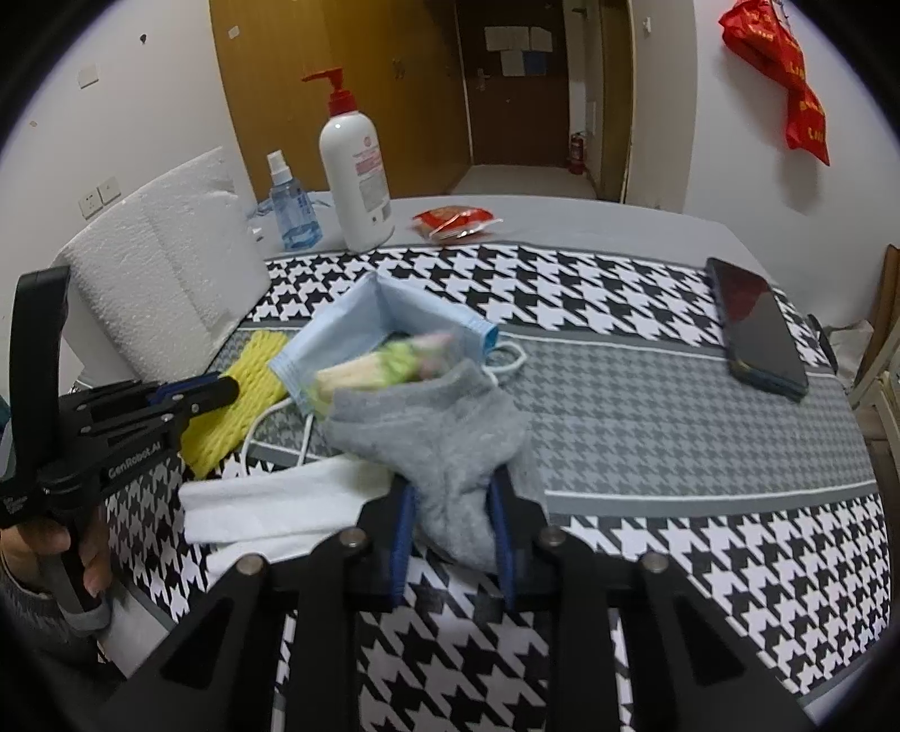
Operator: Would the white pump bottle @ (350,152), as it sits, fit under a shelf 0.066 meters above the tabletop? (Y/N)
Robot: N
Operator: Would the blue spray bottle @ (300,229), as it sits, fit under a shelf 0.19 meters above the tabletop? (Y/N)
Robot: Y
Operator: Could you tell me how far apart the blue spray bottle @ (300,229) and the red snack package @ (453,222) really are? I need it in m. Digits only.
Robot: 0.194
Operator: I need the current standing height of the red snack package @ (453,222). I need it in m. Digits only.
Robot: 0.025
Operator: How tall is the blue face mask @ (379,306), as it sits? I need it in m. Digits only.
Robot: 0.042
